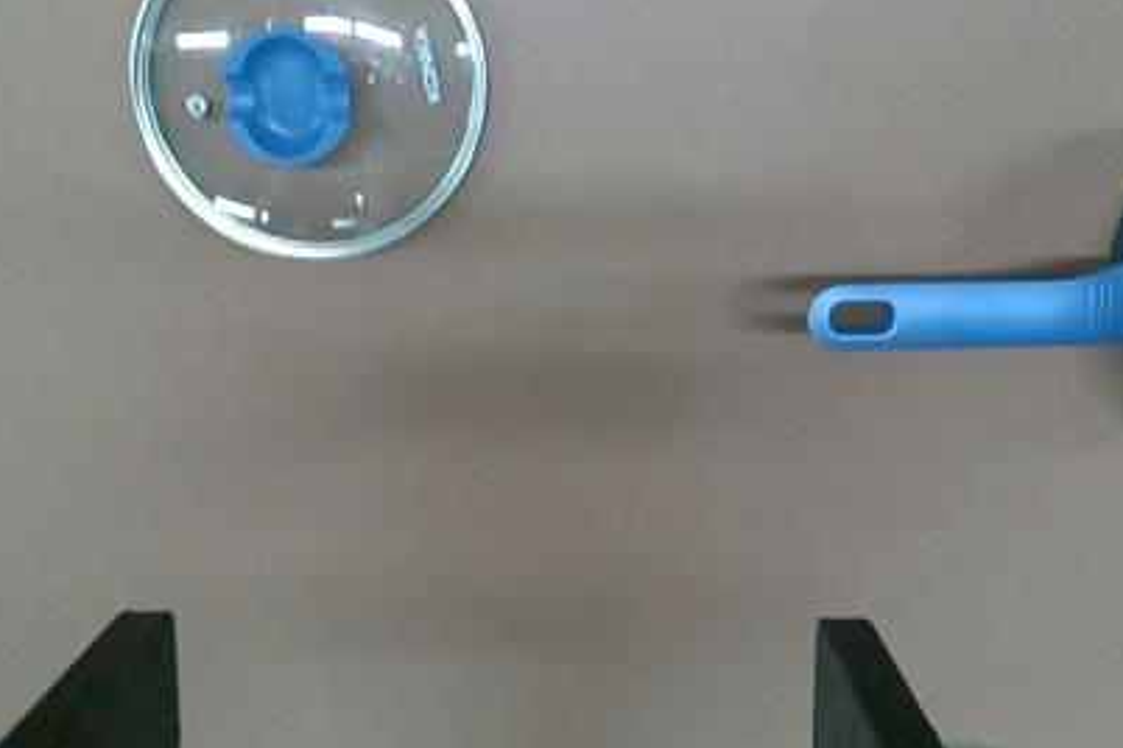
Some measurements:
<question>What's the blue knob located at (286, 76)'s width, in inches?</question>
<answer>2.1 inches, roughly.</answer>
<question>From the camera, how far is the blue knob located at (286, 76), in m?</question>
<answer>Approximately 0.478 metres.</answer>
